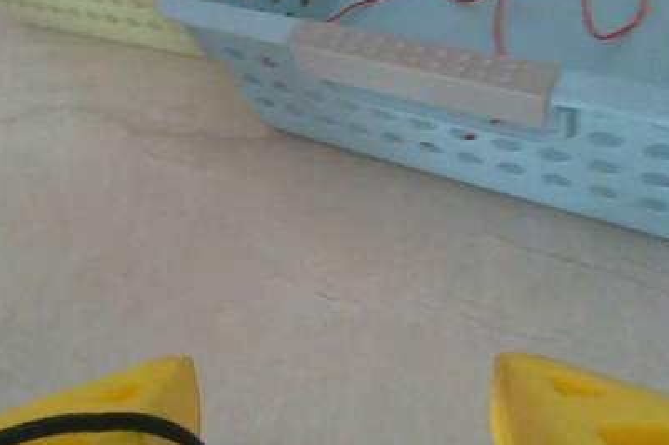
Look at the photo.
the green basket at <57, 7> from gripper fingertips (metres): 0.317
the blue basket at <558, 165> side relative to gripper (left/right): right
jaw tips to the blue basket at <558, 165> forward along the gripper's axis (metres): 0.111
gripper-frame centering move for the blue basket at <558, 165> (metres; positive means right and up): (0.068, -0.023)
